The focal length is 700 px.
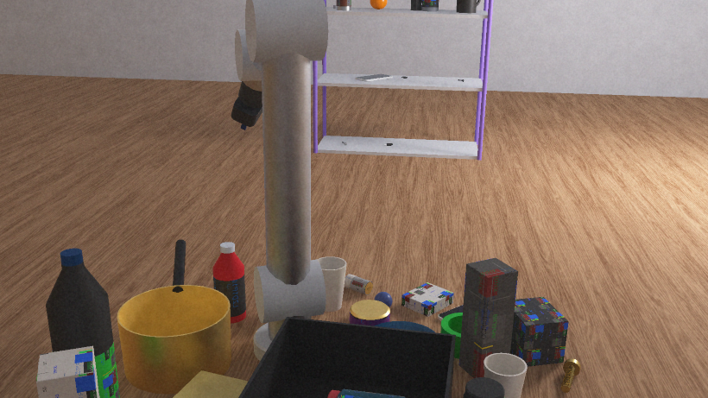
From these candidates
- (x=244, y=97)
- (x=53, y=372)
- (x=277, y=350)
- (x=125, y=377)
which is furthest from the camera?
(x=244, y=97)

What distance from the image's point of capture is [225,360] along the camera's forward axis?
1284mm

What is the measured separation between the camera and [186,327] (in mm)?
1399

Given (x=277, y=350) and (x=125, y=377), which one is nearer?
(x=277, y=350)

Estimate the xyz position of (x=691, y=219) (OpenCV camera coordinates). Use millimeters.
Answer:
(1012, 62, 2086)

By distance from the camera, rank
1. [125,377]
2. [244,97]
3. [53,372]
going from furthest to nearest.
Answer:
[244,97], [125,377], [53,372]

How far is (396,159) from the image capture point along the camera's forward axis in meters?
2.673

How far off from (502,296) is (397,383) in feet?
0.793

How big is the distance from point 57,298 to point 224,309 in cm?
37.1

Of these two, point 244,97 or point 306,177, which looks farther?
point 244,97

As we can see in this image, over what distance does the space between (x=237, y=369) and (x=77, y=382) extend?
0.415 m

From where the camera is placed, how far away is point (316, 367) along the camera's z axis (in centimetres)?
126.3

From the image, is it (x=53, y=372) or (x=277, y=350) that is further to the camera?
(x=277, y=350)

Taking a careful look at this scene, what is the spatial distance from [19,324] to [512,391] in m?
1.005

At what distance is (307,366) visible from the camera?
4.153 ft

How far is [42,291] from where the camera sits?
1593mm

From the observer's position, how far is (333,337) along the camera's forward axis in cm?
123.6

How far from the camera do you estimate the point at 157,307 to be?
1366mm

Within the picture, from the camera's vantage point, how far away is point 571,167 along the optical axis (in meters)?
2.593

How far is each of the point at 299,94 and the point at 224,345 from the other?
0.477 m

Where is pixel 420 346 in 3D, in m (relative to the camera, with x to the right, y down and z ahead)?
(0.114, 0.256, 1.208)

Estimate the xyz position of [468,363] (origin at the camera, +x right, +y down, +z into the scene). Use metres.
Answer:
(0.212, 0.305, 1.289)

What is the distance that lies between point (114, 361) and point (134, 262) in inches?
26.76
